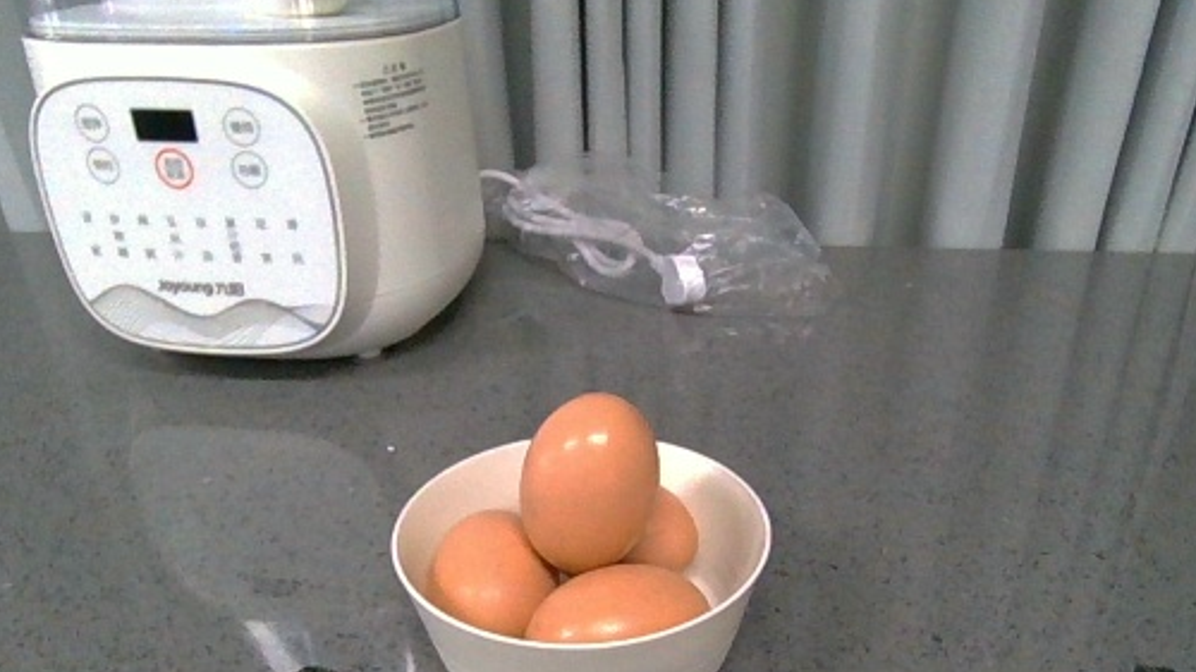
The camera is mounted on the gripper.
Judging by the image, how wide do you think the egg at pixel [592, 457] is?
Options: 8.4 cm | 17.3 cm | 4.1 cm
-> 4.1 cm
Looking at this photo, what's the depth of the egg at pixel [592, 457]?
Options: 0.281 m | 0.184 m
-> 0.281 m
